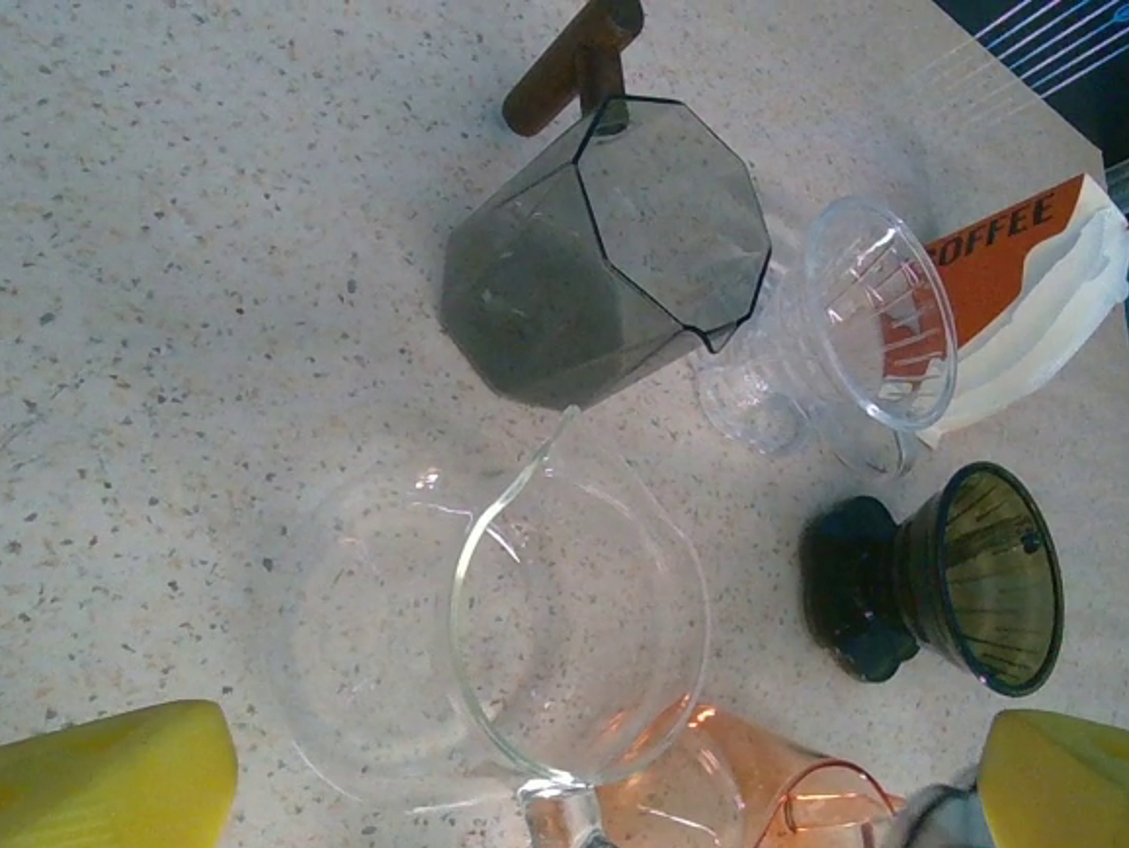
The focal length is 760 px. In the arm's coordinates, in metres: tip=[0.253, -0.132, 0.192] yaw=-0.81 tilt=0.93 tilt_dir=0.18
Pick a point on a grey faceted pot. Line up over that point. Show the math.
Grey faceted pot: at (604, 254)
Going straight down, the gripper lands at: (259, 698)
Offset right in the picture ≈ 0.062 m
Offset up in the picture ≈ 0.130 m
Picture right, in the arm's axes = (cos(yaw), sin(yaw)) = (cos(-0.81), sin(-0.81)) = (0.689, -0.724)
Picture up, in the arm's axes = (-sin(yaw), cos(yaw)) = (0.724, 0.689)
Move = offset right × picture right + offset up × picture up = 0.062 × (0.689, -0.724) + 0.130 × (0.724, 0.689) = (0.137, 0.045) m
Goal = tip + move = (0.253, -0.132) + (0.137, 0.045) = (0.390, -0.087) m
Length of the move = √(0.137² + 0.045²) = 0.144 m
Lined up already (within 0.02 m)? 0.144 ≥ 0.02, so no
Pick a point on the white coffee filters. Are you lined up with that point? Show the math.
White coffee filters: at (1061, 323)
Going straight down, the gripper lands at: (259, 698)
Offset right in the picture ≈ 0.373 m
Offset up in the picture ≈ 0.196 m
Picture right, in the arm's axes = (cos(yaw), sin(yaw)) = (cos(-0.81), sin(-0.81)) = (0.689, -0.724)
Picture up, in the arm's axes = (-sin(yaw), cos(yaw)) = (0.724, 0.689)
Move = offset right × picture right + offset up × picture up = 0.373 × (0.689, -0.724) + 0.196 × (0.724, 0.689) = (0.399, -0.135) m
Goal = tip + move = (0.253, -0.132) + (0.399, -0.135) = (0.652, -0.267) m
Length of the move = √(0.399² + (-0.135)²) = 0.421 m
Lined up (within 0.02 m)? 0.421 ≥ 0.02, so no
